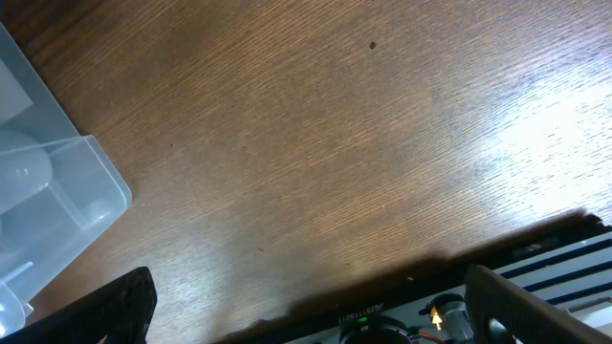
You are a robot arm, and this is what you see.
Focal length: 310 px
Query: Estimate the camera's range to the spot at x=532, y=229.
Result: 24.8 cm
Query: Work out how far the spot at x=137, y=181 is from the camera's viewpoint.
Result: 28.1 cm
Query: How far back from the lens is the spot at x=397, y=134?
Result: 23.5 cm
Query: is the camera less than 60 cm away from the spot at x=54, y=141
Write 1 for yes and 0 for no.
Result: 1
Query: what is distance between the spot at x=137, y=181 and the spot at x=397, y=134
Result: 23.0 cm
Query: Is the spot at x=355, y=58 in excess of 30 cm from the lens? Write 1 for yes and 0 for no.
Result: 0
